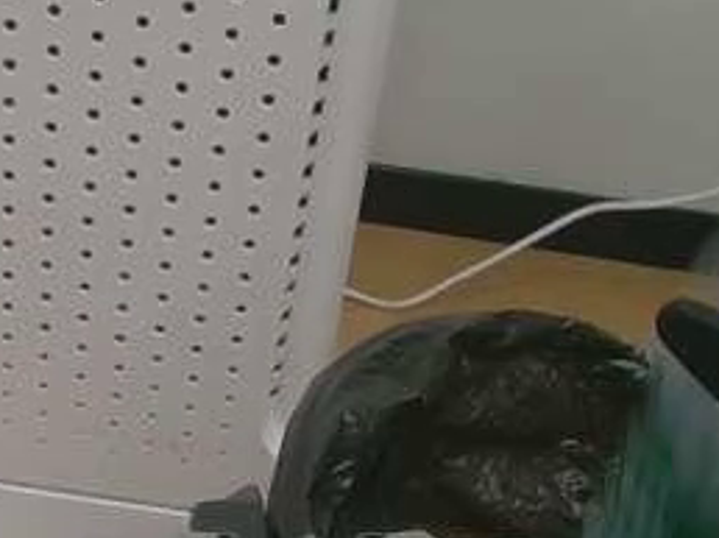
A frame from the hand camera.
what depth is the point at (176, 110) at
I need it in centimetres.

approx. 41.6 centimetres

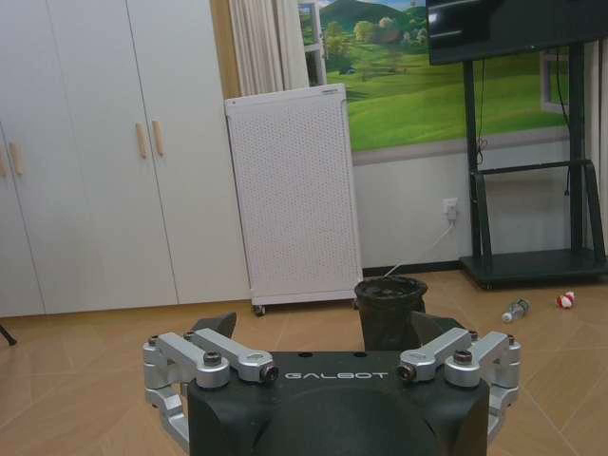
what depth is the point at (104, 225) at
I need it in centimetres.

approx. 188.9 centimetres

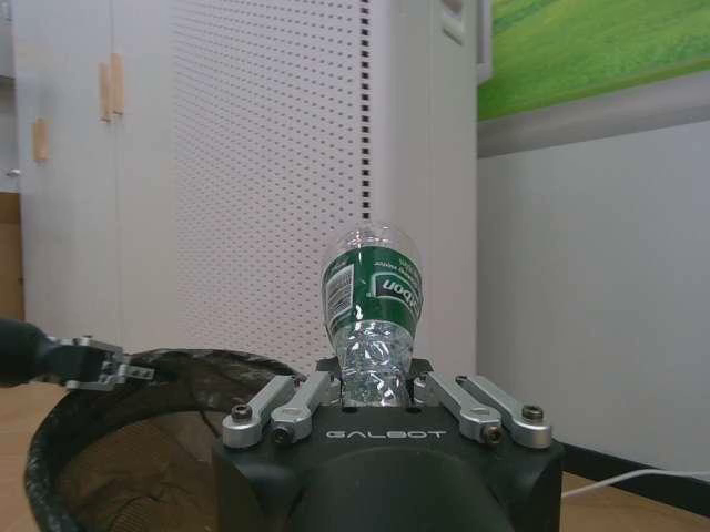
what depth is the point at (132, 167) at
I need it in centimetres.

approx. 111.0 centimetres

